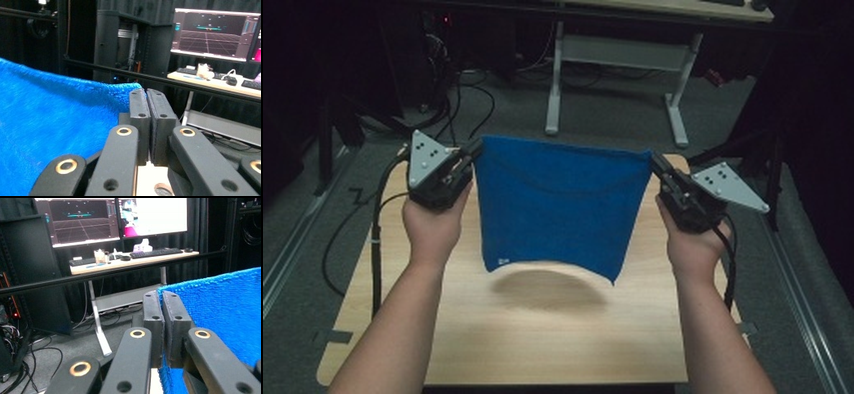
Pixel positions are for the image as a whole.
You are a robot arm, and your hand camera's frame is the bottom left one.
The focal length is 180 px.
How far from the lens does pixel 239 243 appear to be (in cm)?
135.2

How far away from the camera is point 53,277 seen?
1.398m

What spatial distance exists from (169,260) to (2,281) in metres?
1.454

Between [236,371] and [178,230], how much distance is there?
5.820 feet

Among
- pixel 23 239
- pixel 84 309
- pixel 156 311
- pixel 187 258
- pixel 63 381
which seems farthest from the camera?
pixel 84 309

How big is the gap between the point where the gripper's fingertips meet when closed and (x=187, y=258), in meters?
1.201

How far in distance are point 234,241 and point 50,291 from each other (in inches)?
58.63

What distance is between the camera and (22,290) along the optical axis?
3.007ft

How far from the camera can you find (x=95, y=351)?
1.548 metres

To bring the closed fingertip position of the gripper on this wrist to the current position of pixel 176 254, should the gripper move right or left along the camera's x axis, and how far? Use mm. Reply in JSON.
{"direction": "right", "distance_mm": 348}

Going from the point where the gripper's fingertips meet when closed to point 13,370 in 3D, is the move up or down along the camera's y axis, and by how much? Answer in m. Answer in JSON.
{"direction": "down", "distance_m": 0.521}

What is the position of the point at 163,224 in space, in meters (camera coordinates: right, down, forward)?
(0.305, -0.654, 1.604)

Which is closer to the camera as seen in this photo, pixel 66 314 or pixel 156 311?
pixel 156 311

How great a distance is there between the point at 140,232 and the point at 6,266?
3.973 ft

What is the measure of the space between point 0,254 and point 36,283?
36.52 inches

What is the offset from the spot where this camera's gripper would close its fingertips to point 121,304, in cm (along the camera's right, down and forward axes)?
(-9.8, 7.7, 165.1)

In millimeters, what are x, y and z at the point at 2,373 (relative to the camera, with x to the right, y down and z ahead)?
(-893, 538, 1288)

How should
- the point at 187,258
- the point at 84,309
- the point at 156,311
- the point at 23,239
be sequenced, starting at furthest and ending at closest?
the point at 84,309 > the point at 23,239 > the point at 187,258 > the point at 156,311

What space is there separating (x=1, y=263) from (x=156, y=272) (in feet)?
5.139

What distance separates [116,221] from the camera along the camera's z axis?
5.031ft

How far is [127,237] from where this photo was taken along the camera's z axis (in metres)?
1.590

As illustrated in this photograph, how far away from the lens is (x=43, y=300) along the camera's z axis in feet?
5.112

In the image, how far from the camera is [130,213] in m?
1.530

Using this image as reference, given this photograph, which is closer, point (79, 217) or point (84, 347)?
point (79, 217)

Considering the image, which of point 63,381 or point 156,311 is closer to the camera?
point 63,381

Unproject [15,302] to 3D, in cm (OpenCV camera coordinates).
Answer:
(-104.3, 6.4, 168.0)

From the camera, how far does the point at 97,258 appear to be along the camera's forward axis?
1.256 m
